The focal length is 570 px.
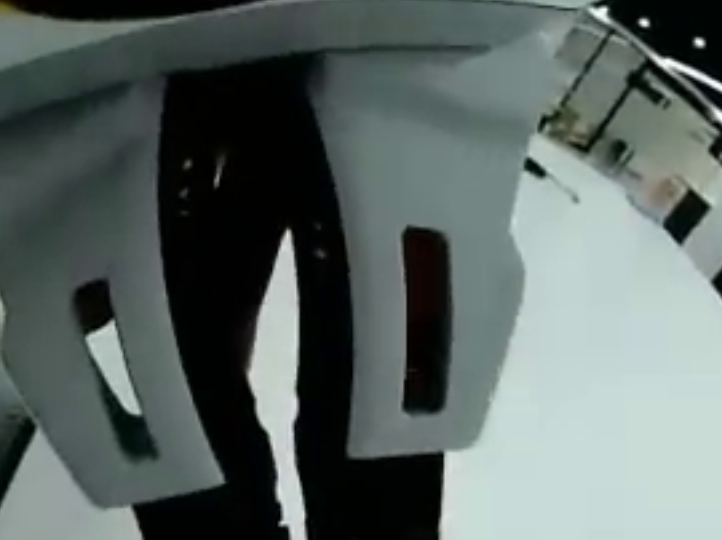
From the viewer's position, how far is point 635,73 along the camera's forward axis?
425.2 cm

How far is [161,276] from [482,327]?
44 millimetres

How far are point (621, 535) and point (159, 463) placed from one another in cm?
32.6

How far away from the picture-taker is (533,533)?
26.7 centimetres

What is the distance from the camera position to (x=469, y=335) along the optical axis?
0.078 metres

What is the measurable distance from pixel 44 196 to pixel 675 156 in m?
4.980

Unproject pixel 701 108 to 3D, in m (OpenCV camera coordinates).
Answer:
(2.731, -1.527, 3.918)

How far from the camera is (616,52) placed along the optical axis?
4.312m

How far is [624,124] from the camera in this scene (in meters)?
4.401

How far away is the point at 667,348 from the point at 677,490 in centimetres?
29.3

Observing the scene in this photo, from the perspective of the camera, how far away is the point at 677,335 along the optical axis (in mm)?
711

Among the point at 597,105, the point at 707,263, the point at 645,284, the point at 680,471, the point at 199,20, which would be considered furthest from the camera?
the point at 597,105

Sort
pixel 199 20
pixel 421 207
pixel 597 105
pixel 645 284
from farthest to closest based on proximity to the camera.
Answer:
pixel 597 105
pixel 645 284
pixel 421 207
pixel 199 20

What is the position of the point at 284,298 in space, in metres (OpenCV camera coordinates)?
(-0.045, 0.016, 0.332)

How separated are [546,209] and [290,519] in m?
0.717

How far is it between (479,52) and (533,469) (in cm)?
29.9

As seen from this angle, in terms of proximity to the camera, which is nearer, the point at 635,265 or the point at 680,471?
the point at 680,471

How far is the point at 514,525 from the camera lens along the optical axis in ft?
0.871

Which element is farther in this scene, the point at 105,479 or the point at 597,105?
the point at 597,105

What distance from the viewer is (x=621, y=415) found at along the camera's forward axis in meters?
0.423

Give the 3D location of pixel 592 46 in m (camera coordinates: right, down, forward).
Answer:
(1.988, -2.091, 4.435)

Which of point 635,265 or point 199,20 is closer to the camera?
point 199,20

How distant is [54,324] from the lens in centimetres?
7.0
